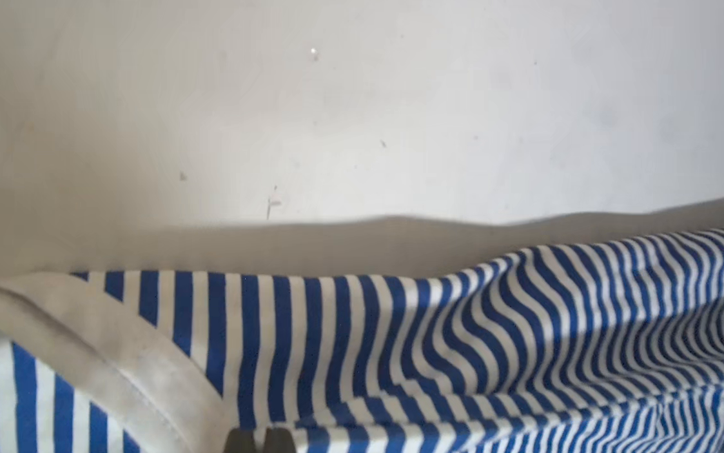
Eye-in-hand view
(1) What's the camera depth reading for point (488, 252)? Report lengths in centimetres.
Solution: approximately 18.3 centimeters
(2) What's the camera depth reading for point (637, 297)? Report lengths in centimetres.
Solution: approximately 22.7 centimeters
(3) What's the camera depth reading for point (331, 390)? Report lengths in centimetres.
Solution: approximately 15.4 centimeters
